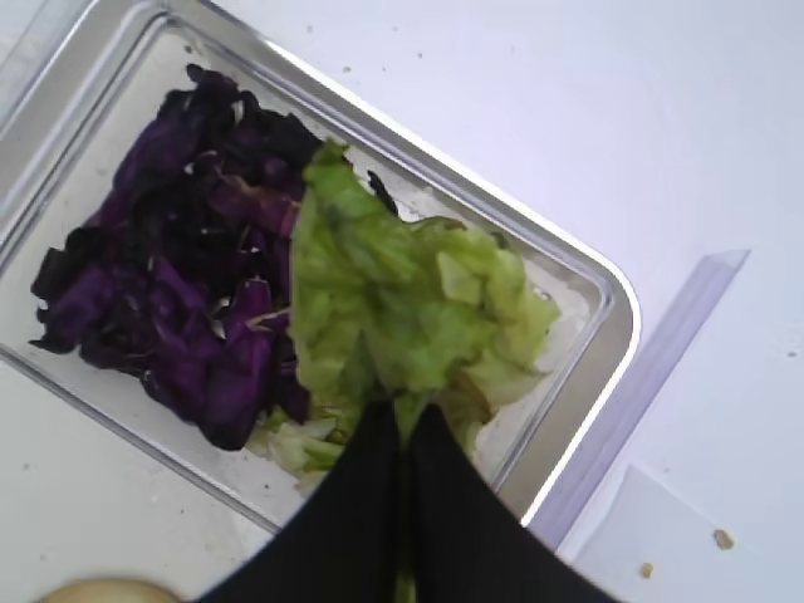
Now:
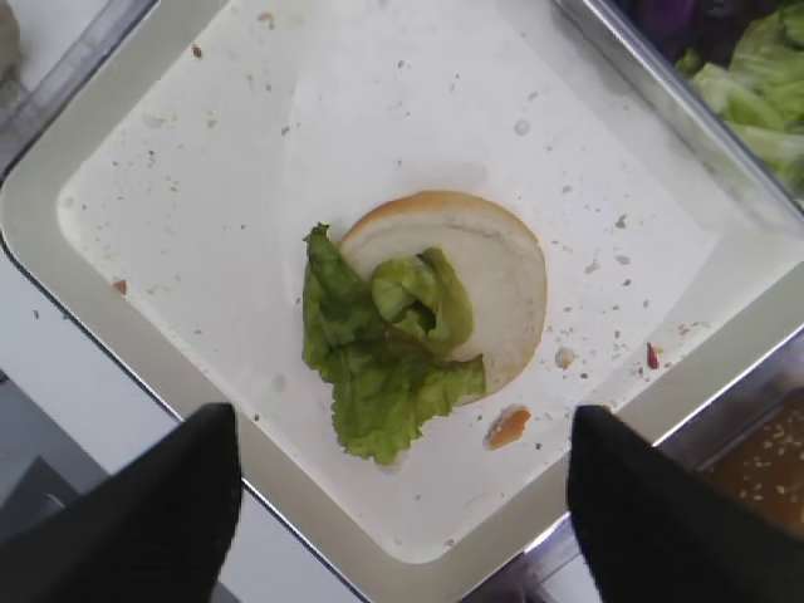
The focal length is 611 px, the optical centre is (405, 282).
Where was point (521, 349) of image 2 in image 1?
out of view
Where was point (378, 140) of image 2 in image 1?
[15, 543]
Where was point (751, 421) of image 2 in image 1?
out of view
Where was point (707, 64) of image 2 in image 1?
[284, 423]
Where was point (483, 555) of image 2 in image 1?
out of view
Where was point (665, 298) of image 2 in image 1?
out of view
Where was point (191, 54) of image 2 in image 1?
out of view
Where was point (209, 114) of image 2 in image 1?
out of view
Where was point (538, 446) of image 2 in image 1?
out of view
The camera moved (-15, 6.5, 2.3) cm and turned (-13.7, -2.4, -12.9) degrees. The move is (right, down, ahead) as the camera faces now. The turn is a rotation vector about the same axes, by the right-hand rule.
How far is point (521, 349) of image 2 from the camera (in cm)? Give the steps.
Match in image 1: out of view, so can't triangulate
Depth by eye ≈ 24.7 cm
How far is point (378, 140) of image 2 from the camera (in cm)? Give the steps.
Match in image 1: (15, 543)
Lens distortion: small
Corrected for the turn = (15, 543) rotated by (13.7, 2.4, 12.9) degrees = (40, 299)
Shift in x = 40 - 378 = -338 px
Pixels from centre = 40 - 405 = -365 px
Depth = (focal length × move right - pixels from centre × move ahead) / shift = (611 × (-15) - (-365) × 2.3) / (-338) = (-9165 - (-839.5)) / (-338) = -8325.5 / (-338) = 24.6 cm
